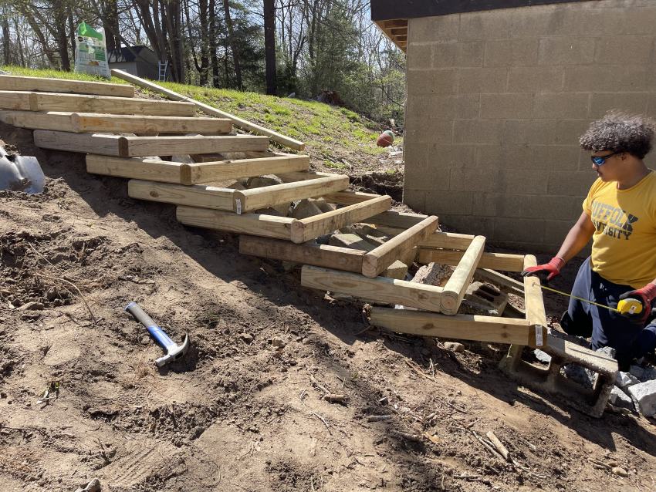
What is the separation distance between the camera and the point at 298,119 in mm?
10234

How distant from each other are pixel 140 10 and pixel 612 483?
2347 centimetres

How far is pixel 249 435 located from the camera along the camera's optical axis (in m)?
2.40

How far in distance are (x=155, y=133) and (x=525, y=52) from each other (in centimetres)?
404

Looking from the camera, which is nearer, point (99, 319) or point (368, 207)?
point (99, 319)

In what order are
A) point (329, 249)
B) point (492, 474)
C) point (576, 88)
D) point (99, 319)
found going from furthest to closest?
point (576, 88)
point (329, 249)
point (99, 319)
point (492, 474)

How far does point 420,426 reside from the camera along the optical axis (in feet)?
8.64

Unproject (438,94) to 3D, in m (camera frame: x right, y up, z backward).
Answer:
(1.27, 1.74, -5.80)

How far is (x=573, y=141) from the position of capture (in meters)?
5.60

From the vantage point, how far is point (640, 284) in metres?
3.68

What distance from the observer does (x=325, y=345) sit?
3.16 metres

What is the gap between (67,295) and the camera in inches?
123

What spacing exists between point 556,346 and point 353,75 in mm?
22733

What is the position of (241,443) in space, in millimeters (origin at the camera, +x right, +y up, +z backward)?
(-404, -917, -2344)

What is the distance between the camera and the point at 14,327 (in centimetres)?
277

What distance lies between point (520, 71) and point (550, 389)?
3625mm

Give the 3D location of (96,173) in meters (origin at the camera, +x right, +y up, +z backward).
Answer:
(-2.01, 0.63, -4.39)

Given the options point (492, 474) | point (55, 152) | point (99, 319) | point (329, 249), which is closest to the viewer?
point (492, 474)

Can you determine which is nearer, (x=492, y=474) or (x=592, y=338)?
(x=492, y=474)

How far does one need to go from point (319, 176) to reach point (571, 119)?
2.85 m

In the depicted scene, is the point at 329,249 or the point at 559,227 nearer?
the point at 329,249

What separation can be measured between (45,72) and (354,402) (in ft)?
26.4

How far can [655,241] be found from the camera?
356 cm
